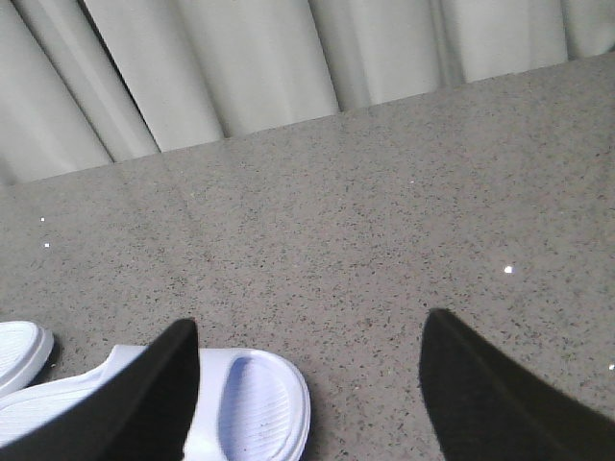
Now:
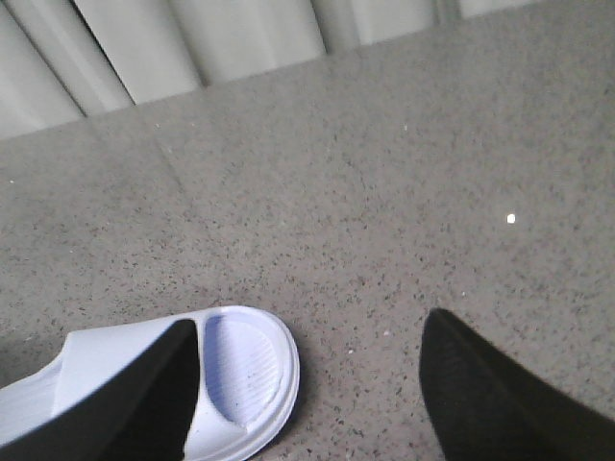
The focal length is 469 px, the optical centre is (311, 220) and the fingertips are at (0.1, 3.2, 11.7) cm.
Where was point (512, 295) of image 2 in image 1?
[508, 341]
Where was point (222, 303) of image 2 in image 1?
[237, 339]
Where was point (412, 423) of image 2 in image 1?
[412, 456]
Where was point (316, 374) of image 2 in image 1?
[324, 407]
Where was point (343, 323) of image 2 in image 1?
[350, 361]
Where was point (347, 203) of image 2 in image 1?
[357, 249]
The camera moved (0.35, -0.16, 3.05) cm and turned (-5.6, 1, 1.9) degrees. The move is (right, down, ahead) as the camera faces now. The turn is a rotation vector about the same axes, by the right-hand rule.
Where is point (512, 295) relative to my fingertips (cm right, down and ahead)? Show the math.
Same point in image 1: (508, 341)
Lens distortion: small
Corrected for the turn = (508, 341) rotated by (5.6, -1, -1.9) degrees = (498, 286)
Disparity in x = 498 - 512 = -14 px
Pixels from centre = 498 - 311 = 187 px
Depth = (focal length · move right - pixels from centre · move ahead) / disparity = (469 · 0.35 - 187 · 3.05) / (-14) = (164.15 - 570.35) / (-14) = -406.2 / (-14) = 29.0 cm
Right of the camera = (x - centre x) · depth / focal length = (512 - 311) · 29.0 / 469 = 12.4 cm
Down from the camera = (y - centre y) · depth / focal length = (295 - 220) · 29.0 / 469 = 4.6 cm
Offset = (right, down, depth) - fingertips = (12.4, 4.6, 29.0) - (0.1, 3.2, 11.7) = (12.3, 1.4, 17.3) cm
Is that point where the fingertips would close? no
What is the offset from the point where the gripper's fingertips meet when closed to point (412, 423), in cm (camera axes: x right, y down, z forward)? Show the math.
Same point in image 1: (412, 456)
Lens distortion: small
Corrected for the turn = (412, 456) rotated by (5.6, -1, -1.9) degrees = (406, 397)
Disparity in y = 397 - 423 = -26 px
Pixels from centre = 397 - 220 = 177 px
Depth = (focal length · move down - pixels from centre · move ahead) / disparity = (469 · (-0.16) - 177 · 3.05) / (-26) = (-75.04 - 539.85) / (-26) = -614.89 / (-26) = 23.6 cm
Right of the camera ≈ 5.1 cm
Down from the camera ≈ 10.1 cm
Offset = (right, down, depth) - fingertips = (5.1, 10.1, 23.6) - (0.1, 3.2, 11.7) = (5.0, 6.9, 11.9) cm
Is that point where the fingertips would close? no
